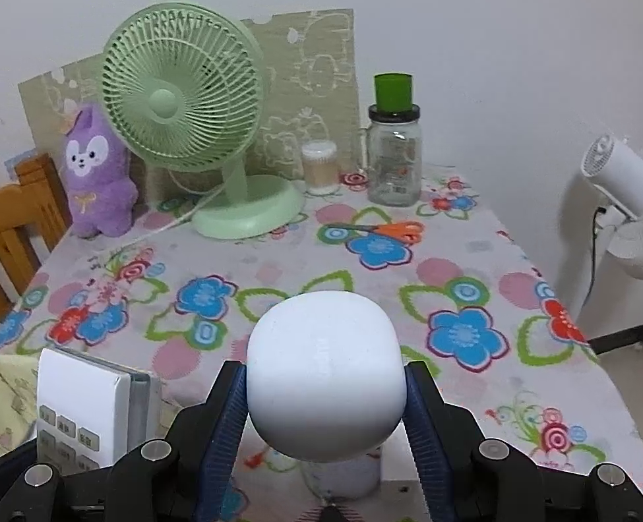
1. Would pixel (x=148, y=23) be farther from the viewpoint than pixel (x=460, y=460)?
Options: No | Yes
Yes
2. 1000 mm — is pixel (x=104, y=125) closer than that to the camera?
Options: No | Yes
Yes
3. Can you tell me whether pixel (x=380, y=410) or pixel (x=436, y=51) is closer to the camera?
Options: pixel (x=436, y=51) | pixel (x=380, y=410)
pixel (x=380, y=410)
4. Need depth of pixel (x=161, y=279) from the camera.
Options: 204 mm | 489 mm | 316 mm
489 mm
